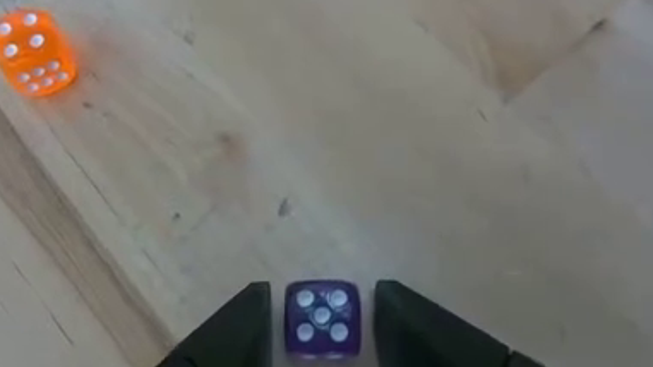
> in the photo, does the tiny purple die at (323, 318) have to go down or up to get to the small orange die at (33, 52)?
Up
> With the tiny purple die at (323, 318) as the goal, is the required motion of the small orange die at (33, 52) to the left or to the right in the image?
Right
> Would a 1.5 cm advance of the gripper leave its fingertips short of the spot where they're even with the small orange die at (33, 52)? True or false?
True
